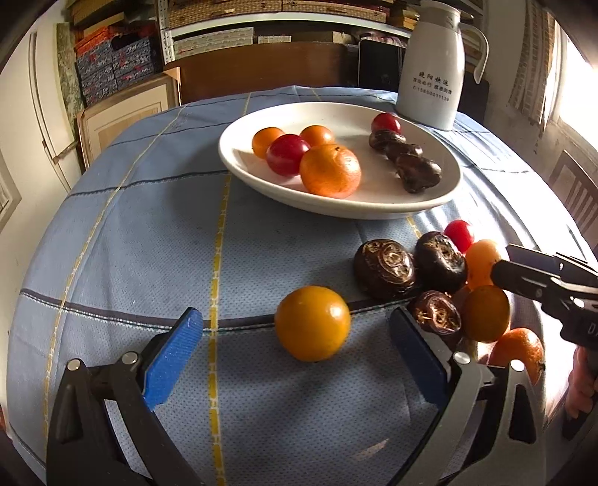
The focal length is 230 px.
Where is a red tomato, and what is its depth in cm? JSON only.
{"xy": [459, 235], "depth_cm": 14.3}
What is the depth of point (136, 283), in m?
0.140
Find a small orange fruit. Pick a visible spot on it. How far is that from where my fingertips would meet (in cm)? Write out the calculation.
Where the fingertips would meet: at (296, 306), depth ~ 13.1 cm
Small orange fruit: at (312, 323), depth ~ 9.4 cm
Ahead = object depth - fingertip depth = 9.4 - 13.1 = -3.7 cm
Right of the fingertips ~ 0.7 cm
Down from the fingertips ~ -0.2 cm
Straight-line distance = sqrt(ahead**2 + right**2 + down**2) = sqrt((-3.7)**2 + 0.7**2 + (-0.2)**2) = 3.8 cm
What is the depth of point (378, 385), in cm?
10.1
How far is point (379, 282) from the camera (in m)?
0.124
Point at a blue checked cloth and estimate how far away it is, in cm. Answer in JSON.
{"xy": [149, 243], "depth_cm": 16.4}
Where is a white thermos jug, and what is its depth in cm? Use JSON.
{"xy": [429, 78], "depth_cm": 29.4}
